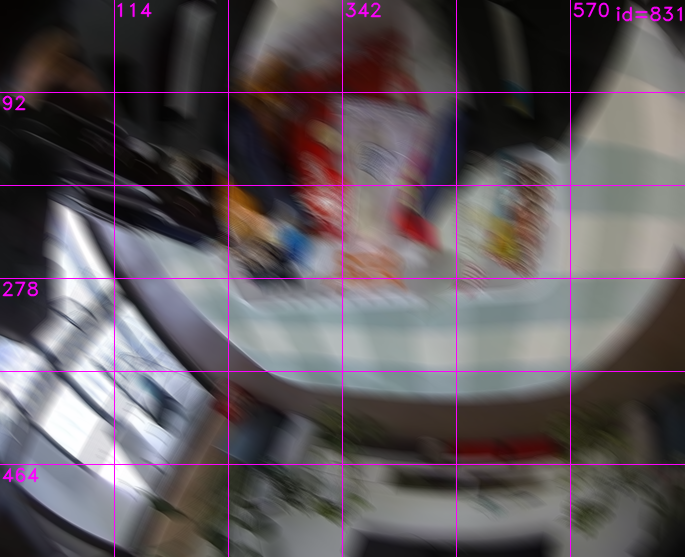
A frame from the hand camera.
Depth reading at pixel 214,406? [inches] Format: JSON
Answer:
{"estimate_in": 85.6}
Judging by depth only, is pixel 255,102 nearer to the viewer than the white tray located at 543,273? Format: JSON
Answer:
{"estimate": true}
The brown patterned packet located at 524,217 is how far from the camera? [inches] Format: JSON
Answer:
{"estimate_in": 5.0}
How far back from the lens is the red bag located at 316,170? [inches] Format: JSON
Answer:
{"estimate_in": 5.1}
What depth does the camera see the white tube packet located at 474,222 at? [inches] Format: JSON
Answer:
{"estimate_in": 4.2}
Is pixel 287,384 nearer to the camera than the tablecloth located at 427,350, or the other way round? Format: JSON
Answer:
{"estimate": "tablecloth located at 427,350"}
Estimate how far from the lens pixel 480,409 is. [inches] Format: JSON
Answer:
{"estimate_in": 44.6}
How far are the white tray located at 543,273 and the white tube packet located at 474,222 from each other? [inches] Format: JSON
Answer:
{"estimate_in": 3.1}
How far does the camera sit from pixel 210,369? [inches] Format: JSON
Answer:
{"estimate_in": 77.0}
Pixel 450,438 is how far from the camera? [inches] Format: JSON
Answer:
{"estimate_in": 55.4}
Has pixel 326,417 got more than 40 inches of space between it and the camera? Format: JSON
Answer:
{"estimate": true}
